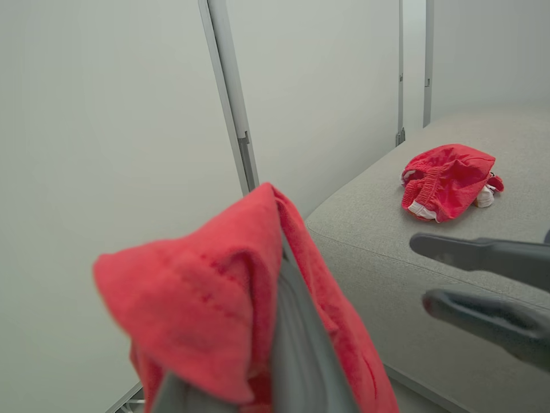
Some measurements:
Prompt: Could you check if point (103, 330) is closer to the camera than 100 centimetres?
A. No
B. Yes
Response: B

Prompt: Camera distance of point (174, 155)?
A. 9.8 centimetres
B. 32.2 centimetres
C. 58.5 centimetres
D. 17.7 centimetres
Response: C

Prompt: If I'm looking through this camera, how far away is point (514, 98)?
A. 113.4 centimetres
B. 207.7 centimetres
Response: A

